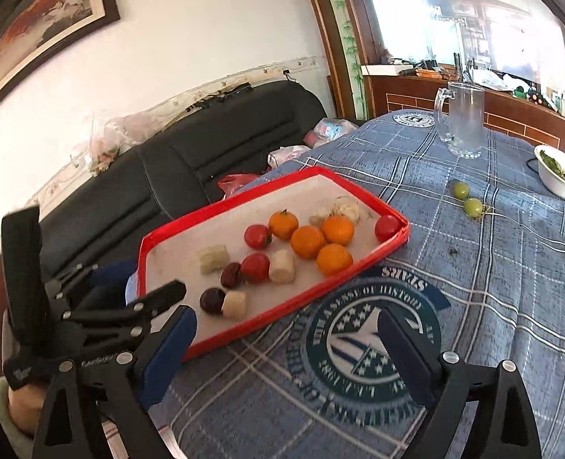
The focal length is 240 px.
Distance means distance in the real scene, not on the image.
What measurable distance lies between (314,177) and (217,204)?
0.517ft

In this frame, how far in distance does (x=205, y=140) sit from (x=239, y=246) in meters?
0.841

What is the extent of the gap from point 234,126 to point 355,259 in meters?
0.990

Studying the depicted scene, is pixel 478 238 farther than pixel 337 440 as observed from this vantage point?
Yes

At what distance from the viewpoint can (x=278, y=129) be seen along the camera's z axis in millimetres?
1143

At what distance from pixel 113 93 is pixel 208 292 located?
3.810 ft

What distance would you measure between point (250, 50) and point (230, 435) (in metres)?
1.593

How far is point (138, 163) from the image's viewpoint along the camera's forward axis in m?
0.833

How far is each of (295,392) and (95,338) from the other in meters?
0.149

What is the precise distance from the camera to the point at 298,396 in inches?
5.99

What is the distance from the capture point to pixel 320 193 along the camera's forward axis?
13.77 inches

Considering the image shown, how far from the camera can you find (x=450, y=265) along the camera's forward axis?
0.204 m

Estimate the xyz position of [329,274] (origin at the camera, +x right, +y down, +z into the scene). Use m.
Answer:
(0.044, 0.042, 0.217)

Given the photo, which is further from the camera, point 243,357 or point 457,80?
point 457,80

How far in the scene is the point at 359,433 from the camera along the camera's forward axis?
0.385ft

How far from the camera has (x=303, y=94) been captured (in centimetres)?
120.3

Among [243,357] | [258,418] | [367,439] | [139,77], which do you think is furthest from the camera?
[139,77]

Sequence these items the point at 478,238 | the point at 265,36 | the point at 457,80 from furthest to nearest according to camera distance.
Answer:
the point at 265,36, the point at 457,80, the point at 478,238

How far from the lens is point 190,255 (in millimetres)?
300

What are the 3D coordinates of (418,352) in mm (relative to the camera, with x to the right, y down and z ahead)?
(50, 44, 68)

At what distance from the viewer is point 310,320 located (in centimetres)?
20.6

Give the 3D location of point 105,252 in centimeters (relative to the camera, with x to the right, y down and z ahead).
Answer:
(-74.1, 8.5, 79.5)

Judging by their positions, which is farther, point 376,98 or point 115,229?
point 376,98
